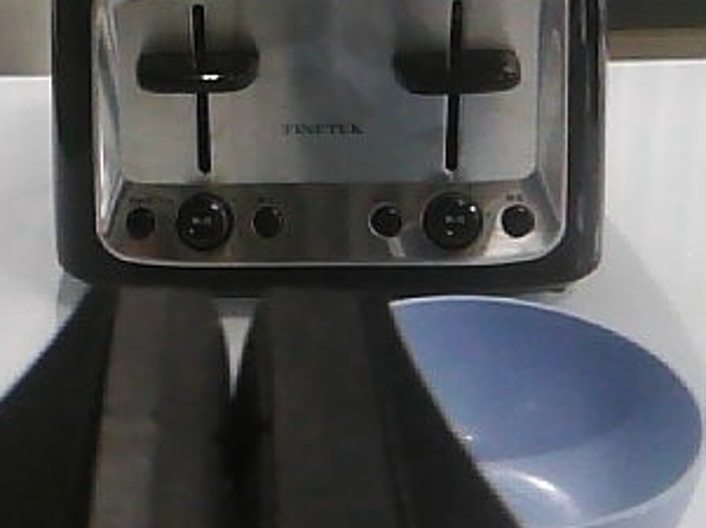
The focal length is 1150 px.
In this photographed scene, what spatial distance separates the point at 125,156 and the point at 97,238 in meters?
0.043

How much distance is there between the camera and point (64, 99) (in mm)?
514

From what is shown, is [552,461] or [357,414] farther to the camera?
[552,461]

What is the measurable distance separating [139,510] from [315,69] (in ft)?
1.444

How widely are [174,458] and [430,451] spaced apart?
0.064ft

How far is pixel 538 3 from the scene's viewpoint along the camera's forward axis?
1.649ft

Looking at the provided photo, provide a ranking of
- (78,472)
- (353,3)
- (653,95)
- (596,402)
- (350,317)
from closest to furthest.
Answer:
(78,472), (350,317), (596,402), (353,3), (653,95)

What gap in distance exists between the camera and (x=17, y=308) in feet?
1.838

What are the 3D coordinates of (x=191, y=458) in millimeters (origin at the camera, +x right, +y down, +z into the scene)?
(-13, 15, 91)

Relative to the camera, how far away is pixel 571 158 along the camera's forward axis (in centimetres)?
53.3

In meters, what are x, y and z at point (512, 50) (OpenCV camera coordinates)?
(0.071, -0.094, 0.511)

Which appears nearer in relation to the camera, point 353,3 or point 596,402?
point 596,402

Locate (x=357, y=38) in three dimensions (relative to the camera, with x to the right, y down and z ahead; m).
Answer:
(0.003, -0.099, 0.505)

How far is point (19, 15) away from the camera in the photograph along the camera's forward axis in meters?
1.635

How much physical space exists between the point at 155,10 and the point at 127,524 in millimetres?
440

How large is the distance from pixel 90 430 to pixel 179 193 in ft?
1.485

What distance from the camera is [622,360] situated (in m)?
0.429

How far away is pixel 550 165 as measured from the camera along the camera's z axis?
0.535 meters

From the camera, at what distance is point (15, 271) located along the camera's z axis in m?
0.596

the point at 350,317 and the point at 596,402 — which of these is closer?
the point at 350,317

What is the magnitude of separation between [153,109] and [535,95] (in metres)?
0.172

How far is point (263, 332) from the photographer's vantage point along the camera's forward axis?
108 millimetres

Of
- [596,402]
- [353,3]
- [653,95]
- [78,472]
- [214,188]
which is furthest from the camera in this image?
[653,95]
